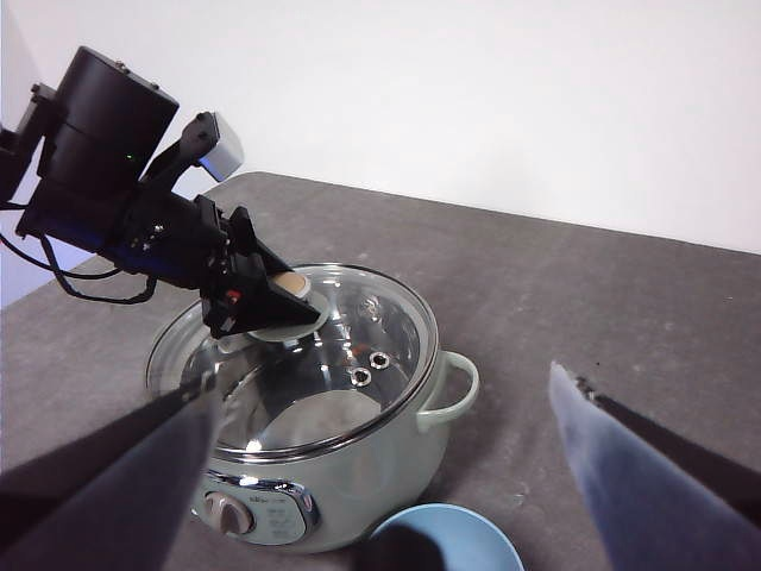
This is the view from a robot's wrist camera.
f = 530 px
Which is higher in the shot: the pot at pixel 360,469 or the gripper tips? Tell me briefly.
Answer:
In the shot, the gripper tips appear higher than the pot at pixel 360,469.
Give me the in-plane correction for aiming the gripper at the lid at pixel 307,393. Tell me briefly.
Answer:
It needs 8.4 cm left and 23.1 cm down.
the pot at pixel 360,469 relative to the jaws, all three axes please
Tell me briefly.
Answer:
2.0 cm left, 18.8 cm down and 19.2 cm forward from the fingertips.
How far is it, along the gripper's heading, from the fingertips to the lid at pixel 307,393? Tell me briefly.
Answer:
35.7 cm from the fingertips.
